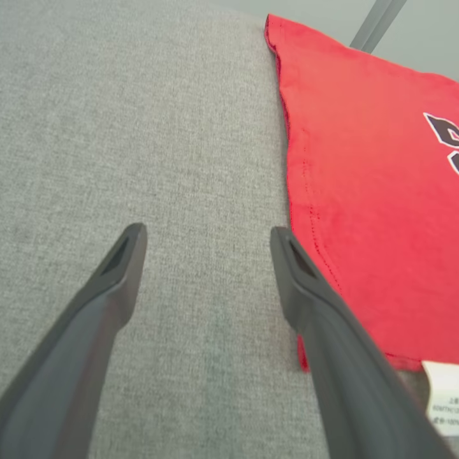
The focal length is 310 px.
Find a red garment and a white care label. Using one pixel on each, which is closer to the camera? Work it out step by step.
Red garment: pixel (446, 189), depth: about 20.8 cm
White care label: pixel (452, 378), depth: about 12.9 cm
Comparison: 12.9 < 20.8
Answer: white care label
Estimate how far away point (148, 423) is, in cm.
11.0
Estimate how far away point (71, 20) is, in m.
0.231
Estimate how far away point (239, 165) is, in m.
0.179
